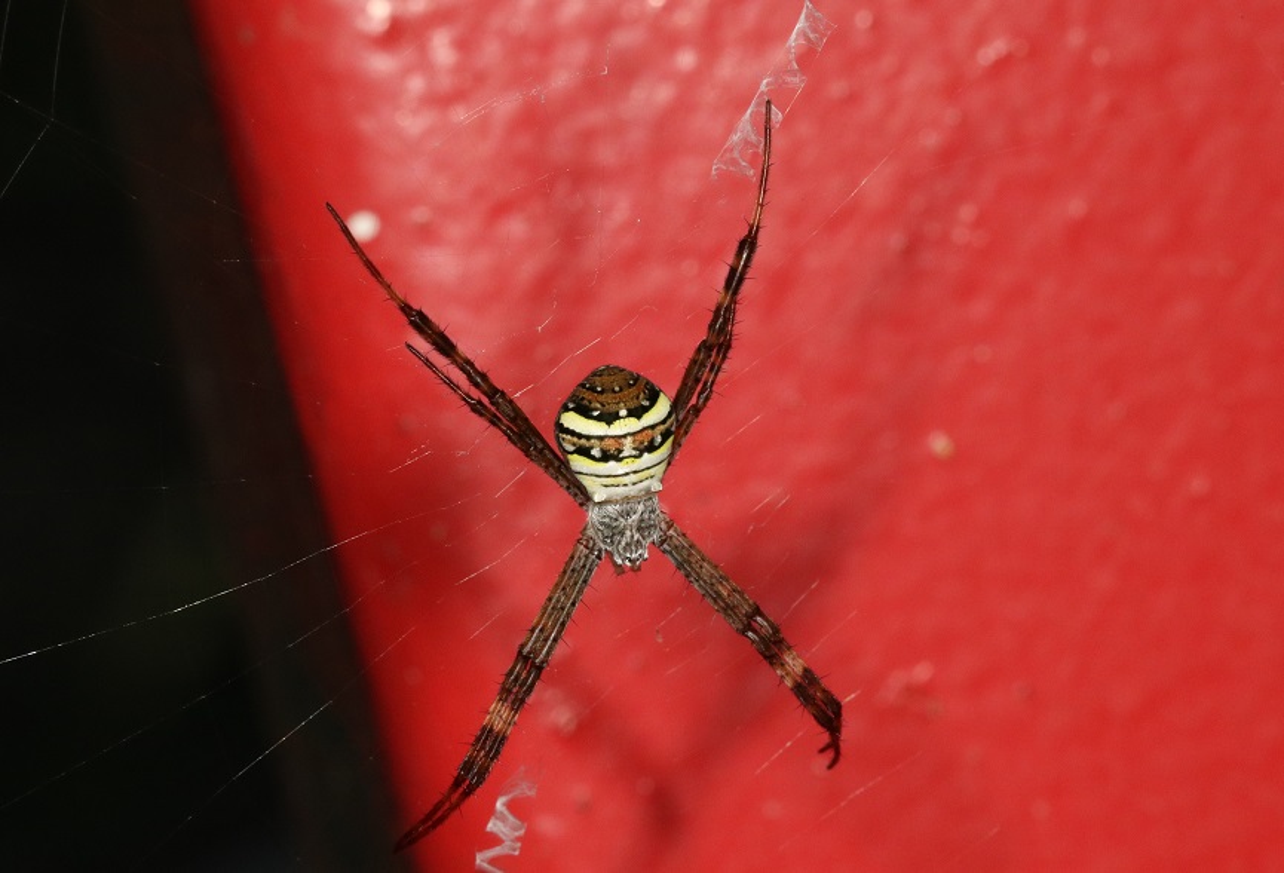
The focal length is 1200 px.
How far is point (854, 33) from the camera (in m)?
0.11
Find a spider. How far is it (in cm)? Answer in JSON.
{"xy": [610, 493], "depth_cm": 8.9}
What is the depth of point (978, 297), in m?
0.11
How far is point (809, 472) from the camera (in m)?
0.11
